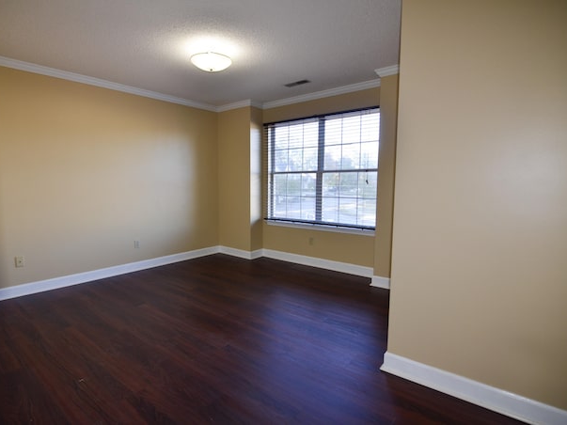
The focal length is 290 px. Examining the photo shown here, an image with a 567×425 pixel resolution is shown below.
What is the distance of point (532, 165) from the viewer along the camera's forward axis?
61.4 inches

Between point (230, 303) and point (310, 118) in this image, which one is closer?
point (230, 303)

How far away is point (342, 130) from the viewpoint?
13.7 feet

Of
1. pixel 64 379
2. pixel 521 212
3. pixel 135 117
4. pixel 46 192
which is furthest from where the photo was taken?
pixel 135 117

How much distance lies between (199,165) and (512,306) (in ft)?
15.4

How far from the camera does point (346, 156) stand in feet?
13.6

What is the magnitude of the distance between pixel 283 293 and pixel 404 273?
1.85 metres

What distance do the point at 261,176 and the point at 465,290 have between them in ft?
12.7

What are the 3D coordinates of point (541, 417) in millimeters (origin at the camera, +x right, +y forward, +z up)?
(1421, 1569, -1127)

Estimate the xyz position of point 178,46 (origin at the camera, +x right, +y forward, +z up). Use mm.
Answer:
(-1026, 2866, 1620)

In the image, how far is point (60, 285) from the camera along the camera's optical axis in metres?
3.71

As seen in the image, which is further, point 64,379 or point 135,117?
point 135,117

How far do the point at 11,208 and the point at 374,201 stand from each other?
4326 millimetres

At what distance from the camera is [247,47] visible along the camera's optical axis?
9.44ft

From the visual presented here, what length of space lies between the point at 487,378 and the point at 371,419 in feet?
2.45

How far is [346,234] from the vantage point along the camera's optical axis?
4256 millimetres

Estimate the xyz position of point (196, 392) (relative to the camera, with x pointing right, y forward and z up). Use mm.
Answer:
(-552, 1875, -1151)

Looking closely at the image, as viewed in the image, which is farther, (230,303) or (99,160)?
(99,160)

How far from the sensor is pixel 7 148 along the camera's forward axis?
3.27m

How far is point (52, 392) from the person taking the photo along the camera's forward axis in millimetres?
1881

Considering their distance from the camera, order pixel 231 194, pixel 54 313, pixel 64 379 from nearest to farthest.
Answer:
pixel 64 379 < pixel 54 313 < pixel 231 194

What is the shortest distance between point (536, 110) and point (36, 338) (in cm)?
393

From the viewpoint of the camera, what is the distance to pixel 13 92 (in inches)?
129
